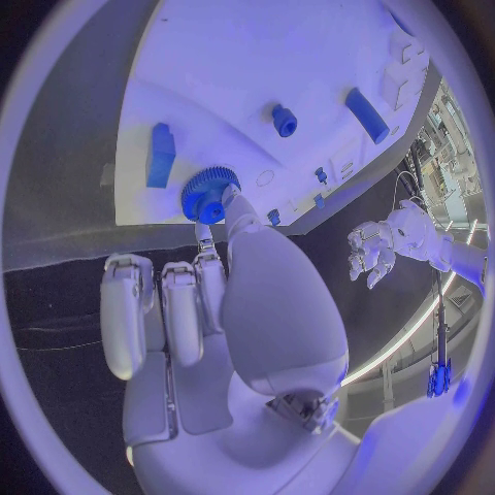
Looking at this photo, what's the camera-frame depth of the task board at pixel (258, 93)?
approximately 5.9 centimetres
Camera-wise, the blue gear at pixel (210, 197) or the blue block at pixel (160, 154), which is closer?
the blue block
